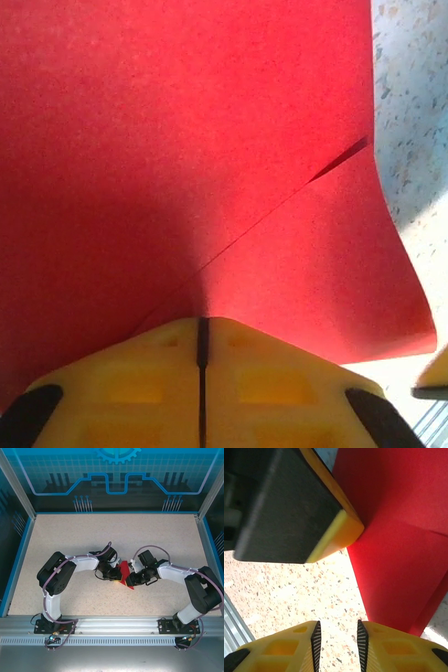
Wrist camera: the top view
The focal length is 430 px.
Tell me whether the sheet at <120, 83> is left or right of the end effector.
I'd say left.

